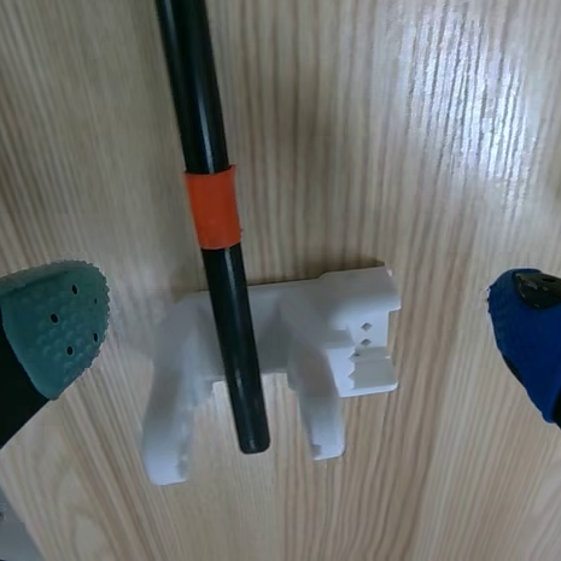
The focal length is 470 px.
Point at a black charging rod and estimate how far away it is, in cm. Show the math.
Position in the image: (209, 139)
Edges: (193, 220), (237, 212)
Apparent size = √((237 − 193)² + (220 − 212)²) = 45 px
Actual size ≈ 1.2 cm
Depth = focal length × actual size ÷ apparent size = 470 × 1.2 ÷ 45 = 12.5 cm
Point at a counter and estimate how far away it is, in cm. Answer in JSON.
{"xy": [479, 127], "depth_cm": 15.7}
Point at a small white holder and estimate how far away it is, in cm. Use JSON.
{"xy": [339, 332], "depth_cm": 16.1}
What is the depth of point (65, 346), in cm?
9.6
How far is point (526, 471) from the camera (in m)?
0.279
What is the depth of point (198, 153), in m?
0.118
